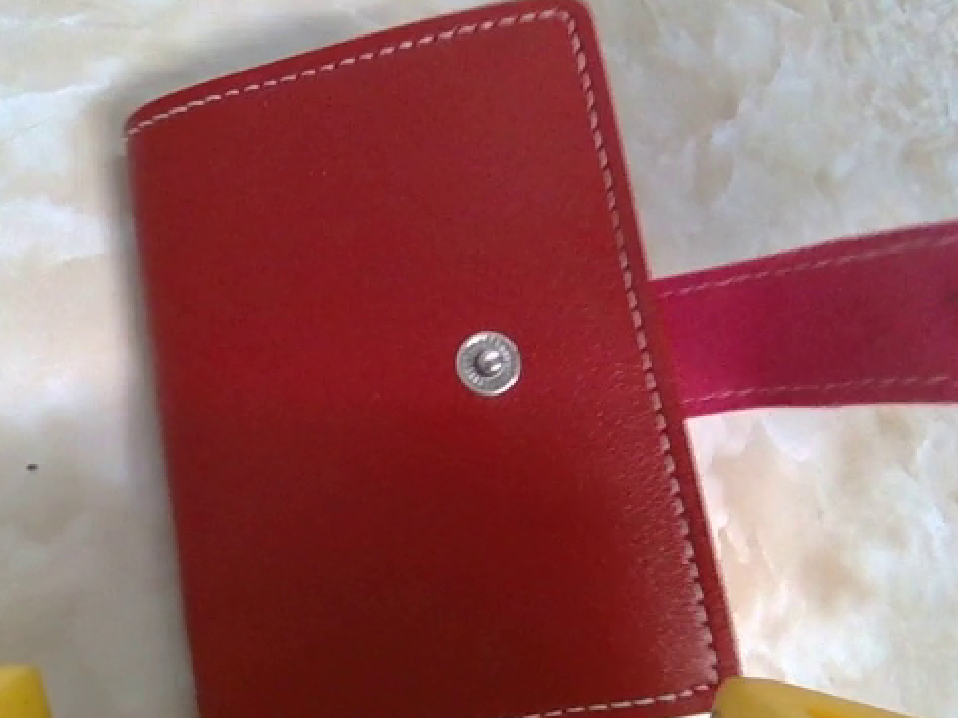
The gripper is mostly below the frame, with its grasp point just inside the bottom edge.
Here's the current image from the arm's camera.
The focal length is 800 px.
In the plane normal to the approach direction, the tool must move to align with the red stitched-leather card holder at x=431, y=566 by 7 mm right and 5 mm up.
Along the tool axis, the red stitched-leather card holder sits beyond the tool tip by 22 mm.
